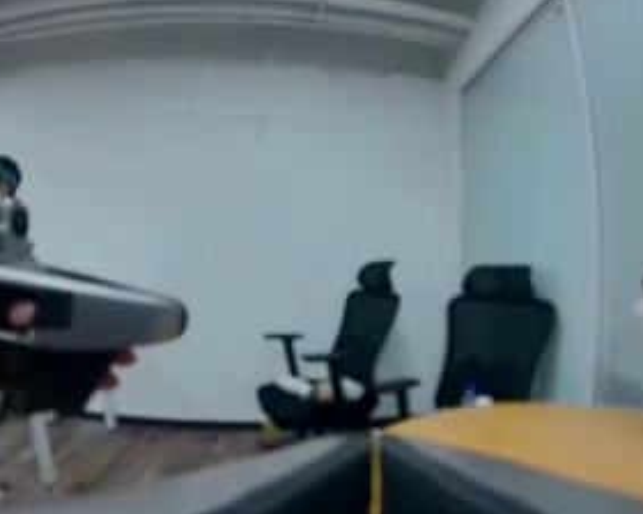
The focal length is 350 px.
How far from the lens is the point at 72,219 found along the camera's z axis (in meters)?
2.240

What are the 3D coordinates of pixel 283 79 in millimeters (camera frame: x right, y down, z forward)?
(-298, -1287, 2365)

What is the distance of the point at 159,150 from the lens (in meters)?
2.295

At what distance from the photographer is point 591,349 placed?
3.178 ft

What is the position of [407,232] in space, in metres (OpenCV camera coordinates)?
(0.582, -0.167, 2.273)

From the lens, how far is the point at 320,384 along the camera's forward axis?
171.0 cm

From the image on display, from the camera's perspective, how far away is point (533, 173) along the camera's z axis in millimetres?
1360

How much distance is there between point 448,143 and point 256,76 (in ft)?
4.866

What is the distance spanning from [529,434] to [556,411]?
0.635 feet

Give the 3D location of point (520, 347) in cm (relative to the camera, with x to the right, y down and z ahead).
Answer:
(79.7, 37.0, 121.6)

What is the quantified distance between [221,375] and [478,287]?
1703mm

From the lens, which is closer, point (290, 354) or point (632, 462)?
point (632, 462)

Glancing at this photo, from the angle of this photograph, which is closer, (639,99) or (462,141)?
(639,99)

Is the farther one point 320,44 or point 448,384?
point 320,44

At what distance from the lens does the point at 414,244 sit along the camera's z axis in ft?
7.425

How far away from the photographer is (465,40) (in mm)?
2016

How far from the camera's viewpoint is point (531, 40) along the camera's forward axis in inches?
52.04

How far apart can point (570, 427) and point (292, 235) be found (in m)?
1.907

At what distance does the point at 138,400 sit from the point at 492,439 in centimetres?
232.6

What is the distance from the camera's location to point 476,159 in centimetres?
192.4

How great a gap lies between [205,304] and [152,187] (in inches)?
34.62

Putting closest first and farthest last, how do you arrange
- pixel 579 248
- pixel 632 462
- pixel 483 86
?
pixel 632 462, pixel 579 248, pixel 483 86

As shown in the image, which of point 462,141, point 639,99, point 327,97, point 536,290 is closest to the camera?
point 639,99
